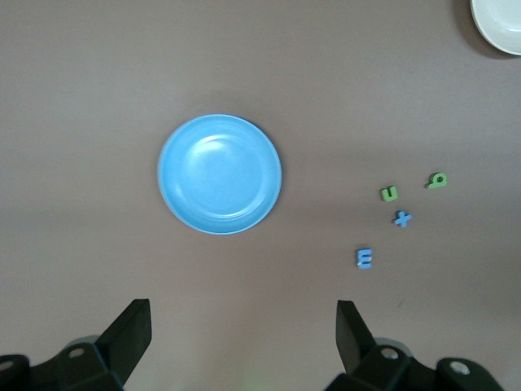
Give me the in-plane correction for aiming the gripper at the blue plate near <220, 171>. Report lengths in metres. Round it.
For a straight-on approach to the blue plate near <220, 171>, shift the end effector 0.06 m to the left and 0.08 m up.

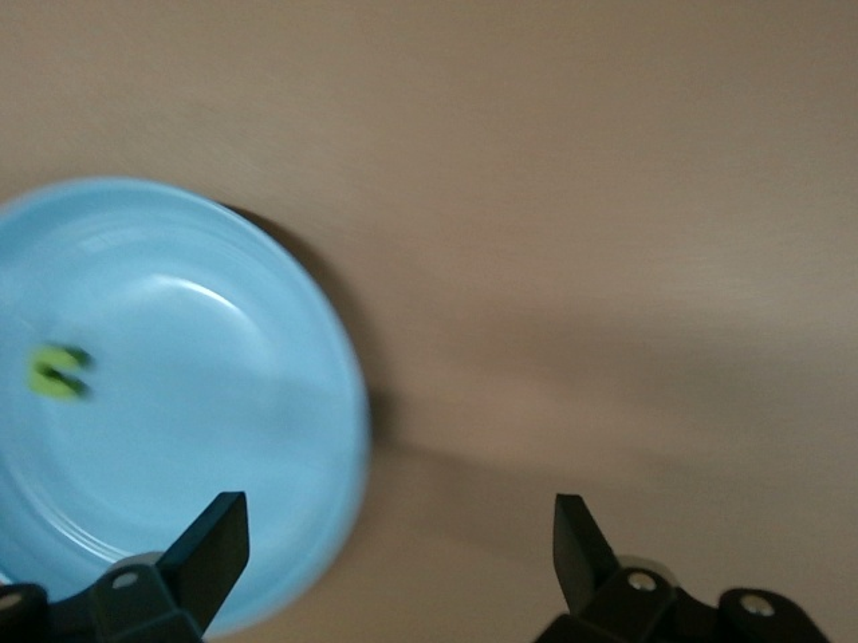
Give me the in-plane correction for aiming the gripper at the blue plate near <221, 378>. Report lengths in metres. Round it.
For a straight-on approach to the blue plate near <221, 378>, shift the end effector 0.09 m to the left and 0.03 m up.

